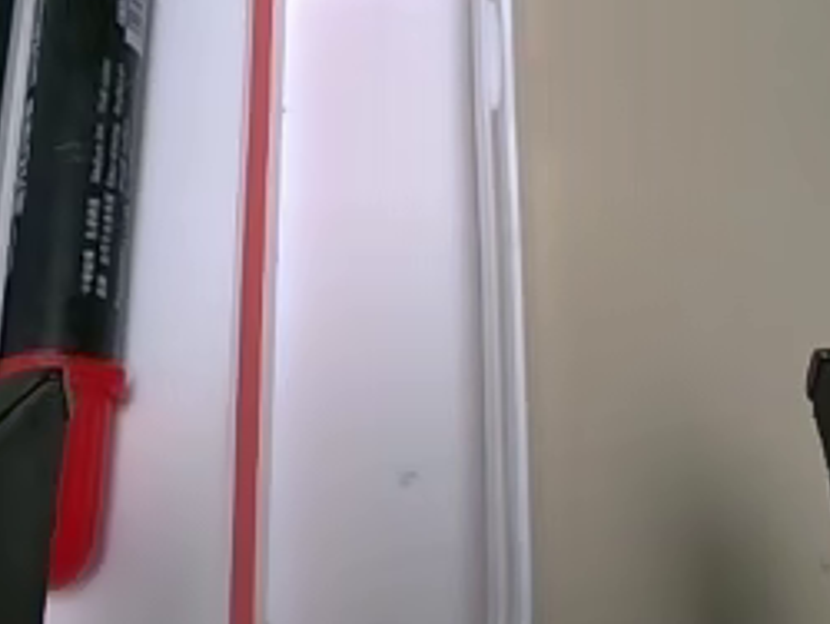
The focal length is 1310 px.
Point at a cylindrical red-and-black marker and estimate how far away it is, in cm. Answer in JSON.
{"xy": [64, 300], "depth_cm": 19.3}
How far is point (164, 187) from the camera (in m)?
0.210
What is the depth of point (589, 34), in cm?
20.7
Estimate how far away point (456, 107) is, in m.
0.203
